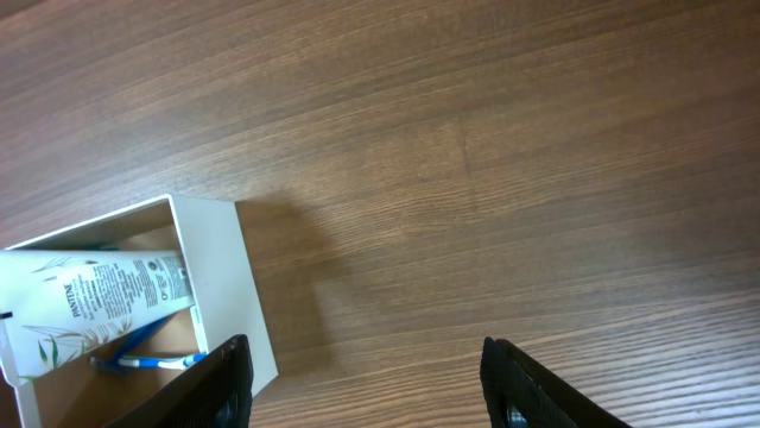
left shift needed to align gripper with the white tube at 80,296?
yes
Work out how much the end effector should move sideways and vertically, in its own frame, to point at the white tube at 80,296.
18.7 cm to the left and 7.6 cm down
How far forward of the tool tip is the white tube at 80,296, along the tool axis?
around 12.3 cm
